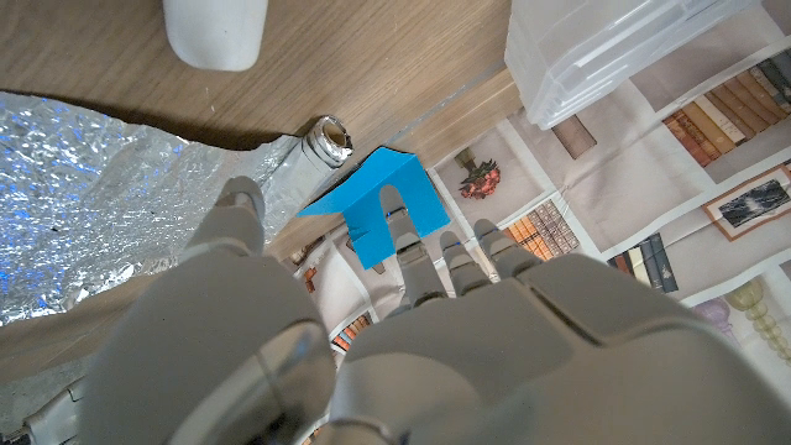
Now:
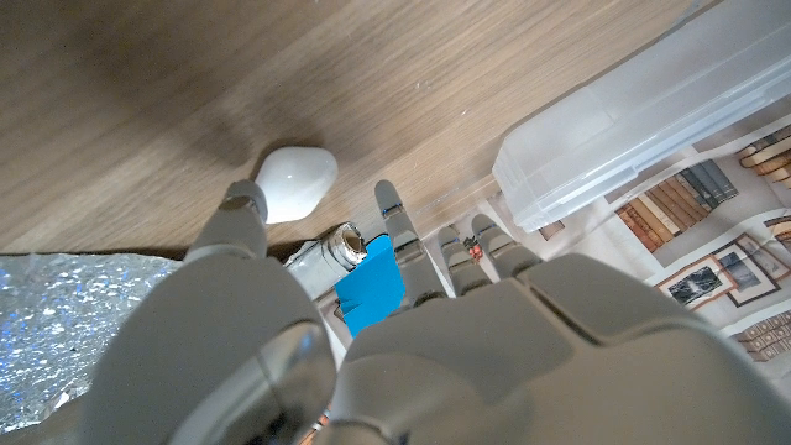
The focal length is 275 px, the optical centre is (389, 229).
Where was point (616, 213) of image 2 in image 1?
[663, 122]
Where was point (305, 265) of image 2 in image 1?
[288, 165]
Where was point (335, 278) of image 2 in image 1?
[320, 178]
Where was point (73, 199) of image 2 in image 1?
out of view
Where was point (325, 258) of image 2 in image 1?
[307, 155]
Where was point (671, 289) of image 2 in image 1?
[723, 209]
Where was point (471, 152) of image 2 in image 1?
[471, 19]
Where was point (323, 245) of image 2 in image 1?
[303, 140]
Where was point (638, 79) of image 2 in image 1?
out of view
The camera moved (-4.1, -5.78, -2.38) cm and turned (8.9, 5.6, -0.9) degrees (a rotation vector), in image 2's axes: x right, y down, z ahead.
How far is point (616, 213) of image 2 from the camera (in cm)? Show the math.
Same point in image 1: (663, 122)
Lens distortion: small, but non-square pixels can throw off triangulation
Depth by eye ≈ 60.8 cm
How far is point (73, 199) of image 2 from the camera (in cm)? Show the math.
Same point in image 1: out of view, so can't triangulate
Depth by eye ≈ 11.6 cm
